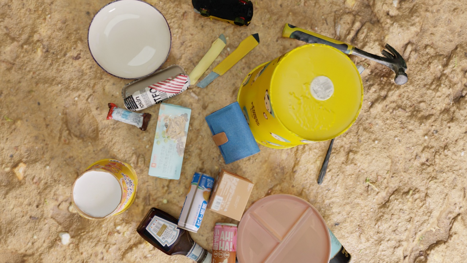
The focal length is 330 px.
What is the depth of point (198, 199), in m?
0.770
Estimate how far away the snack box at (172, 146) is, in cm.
80.3
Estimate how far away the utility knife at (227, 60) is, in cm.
83.9
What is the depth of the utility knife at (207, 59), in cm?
83.2
